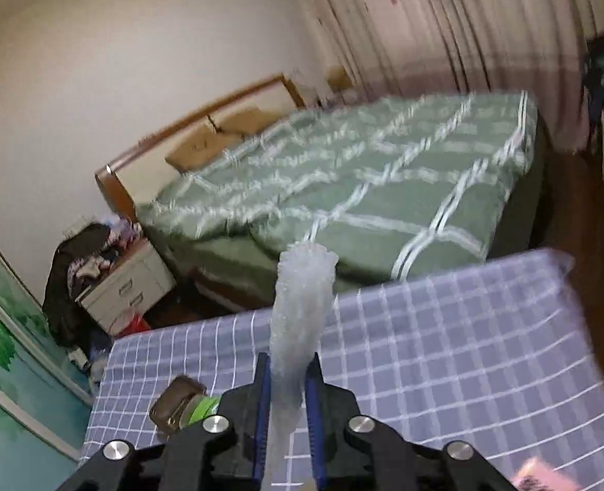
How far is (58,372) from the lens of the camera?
3.864 ft

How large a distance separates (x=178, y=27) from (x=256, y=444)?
2.895 m

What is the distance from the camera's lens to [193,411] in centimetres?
25.9

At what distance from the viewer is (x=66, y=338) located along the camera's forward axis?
4.915 ft

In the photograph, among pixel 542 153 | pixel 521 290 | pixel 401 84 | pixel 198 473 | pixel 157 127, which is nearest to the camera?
pixel 198 473

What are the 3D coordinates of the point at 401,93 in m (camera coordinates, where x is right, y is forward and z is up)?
(0.942, 2.694, 1.463)

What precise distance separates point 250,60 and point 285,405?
3029mm

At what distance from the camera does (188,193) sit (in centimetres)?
182.1

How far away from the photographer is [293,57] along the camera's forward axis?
9.239 feet

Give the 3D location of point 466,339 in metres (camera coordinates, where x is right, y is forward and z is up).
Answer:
(0.159, 0.267, -0.085)

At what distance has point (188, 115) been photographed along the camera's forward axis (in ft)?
7.313

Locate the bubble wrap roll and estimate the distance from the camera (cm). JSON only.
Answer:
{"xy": [301, 313], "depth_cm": 10.2}

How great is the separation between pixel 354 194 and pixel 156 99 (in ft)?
6.247

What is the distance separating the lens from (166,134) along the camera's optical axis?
2122 millimetres

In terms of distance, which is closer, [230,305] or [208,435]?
[208,435]

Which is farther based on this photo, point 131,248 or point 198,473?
point 131,248

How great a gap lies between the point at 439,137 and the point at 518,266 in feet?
3.571

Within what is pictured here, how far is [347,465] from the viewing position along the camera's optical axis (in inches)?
2.45
